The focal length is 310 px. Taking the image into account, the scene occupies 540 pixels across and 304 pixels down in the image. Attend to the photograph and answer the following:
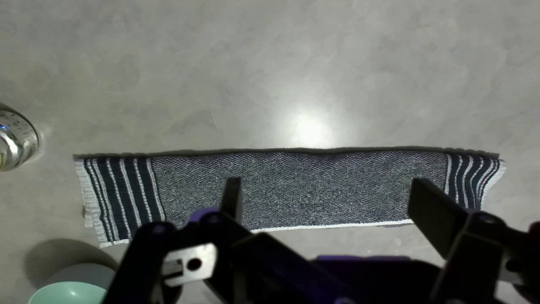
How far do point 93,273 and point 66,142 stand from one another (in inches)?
8.80

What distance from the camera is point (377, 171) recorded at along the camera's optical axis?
19.70 inches

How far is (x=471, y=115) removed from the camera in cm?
49.5

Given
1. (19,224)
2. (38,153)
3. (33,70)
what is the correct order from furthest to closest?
(19,224)
(38,153)
(33,70)

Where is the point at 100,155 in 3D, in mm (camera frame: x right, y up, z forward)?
(-253, -2, 458)

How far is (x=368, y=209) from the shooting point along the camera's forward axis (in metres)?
0.527

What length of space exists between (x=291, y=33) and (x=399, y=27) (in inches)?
5.87

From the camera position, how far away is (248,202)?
0.499m

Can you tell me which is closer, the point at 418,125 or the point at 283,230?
the point at 418,125

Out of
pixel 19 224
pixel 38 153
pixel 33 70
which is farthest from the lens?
pixel 19 224

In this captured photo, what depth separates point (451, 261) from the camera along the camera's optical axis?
0.284ft

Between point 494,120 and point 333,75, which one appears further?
point 494,120

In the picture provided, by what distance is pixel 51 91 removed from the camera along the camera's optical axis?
0.413m

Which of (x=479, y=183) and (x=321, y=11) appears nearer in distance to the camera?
(x=321, y=11)

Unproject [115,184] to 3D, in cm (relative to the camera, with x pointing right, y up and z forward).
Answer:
(-23.6, -4.7, 46.7)

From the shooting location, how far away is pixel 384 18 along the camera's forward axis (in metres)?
0.415

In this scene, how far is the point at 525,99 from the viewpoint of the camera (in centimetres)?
49.3

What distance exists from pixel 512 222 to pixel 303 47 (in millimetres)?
543

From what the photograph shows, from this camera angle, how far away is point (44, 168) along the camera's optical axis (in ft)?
1.513

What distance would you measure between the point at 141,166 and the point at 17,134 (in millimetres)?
157

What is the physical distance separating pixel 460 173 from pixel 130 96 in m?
0.526

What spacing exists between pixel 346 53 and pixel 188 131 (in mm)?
252

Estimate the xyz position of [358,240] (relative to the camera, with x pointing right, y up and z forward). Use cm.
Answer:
(16.4, -16.4, 58.8)
